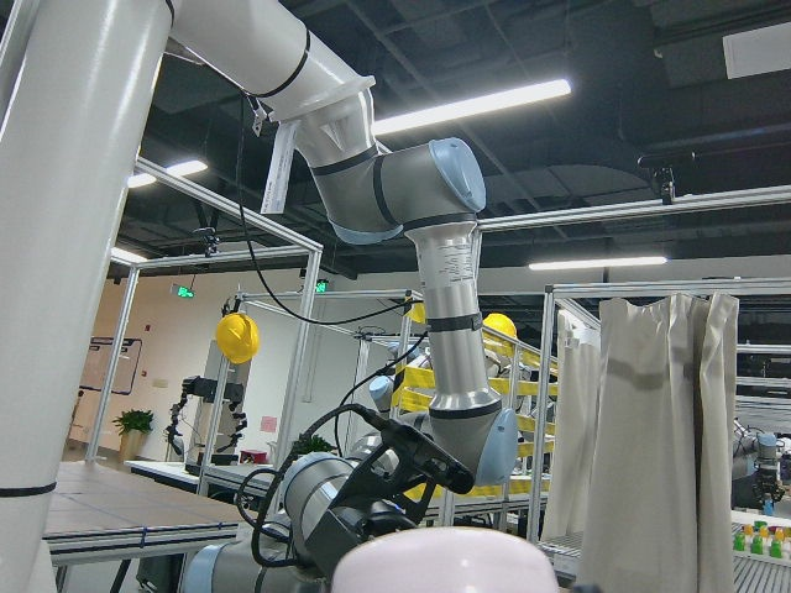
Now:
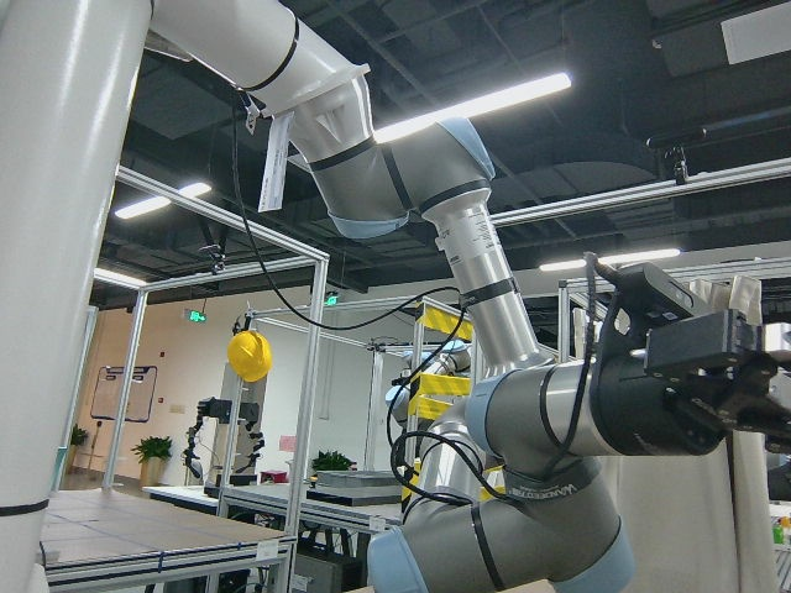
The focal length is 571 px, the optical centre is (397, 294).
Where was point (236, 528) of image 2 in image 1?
[217, 507]
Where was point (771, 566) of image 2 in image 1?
[729, 573]
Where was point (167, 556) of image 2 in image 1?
[149, 532]
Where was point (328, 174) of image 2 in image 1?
[329, 180]
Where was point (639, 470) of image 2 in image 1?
[610, 473]
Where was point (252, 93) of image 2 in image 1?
[261, 99]
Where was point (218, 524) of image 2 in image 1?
[198, 503]
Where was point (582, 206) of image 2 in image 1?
[570, 218]
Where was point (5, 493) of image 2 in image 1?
[18, 476]
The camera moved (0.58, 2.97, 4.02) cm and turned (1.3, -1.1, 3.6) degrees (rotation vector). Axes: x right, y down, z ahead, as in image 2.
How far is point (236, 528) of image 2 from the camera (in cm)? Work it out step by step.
Match in image 1: (217, 507)
Lens distortion: small
With the camera's turn undone = (217, 507) rotated by (-1.3, 1.1, -3.6) degrees = (242, 531)
Parallax in x = 242 − 236 = 6 px, too small to triangulate
Depth by eye ≈ 182.2 cm
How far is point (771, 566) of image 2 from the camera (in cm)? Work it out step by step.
Match in image 1: (729, 573)
Lens distortion: small
With the camera's turn undone = (729, 573) rotated by (-1.3, 1.1, -3.6) degrees = (765, 570)
Parallax in x = 765 − 771 = -6 px, too small to triangulate
Depth by eye ≈ 150.9 cm
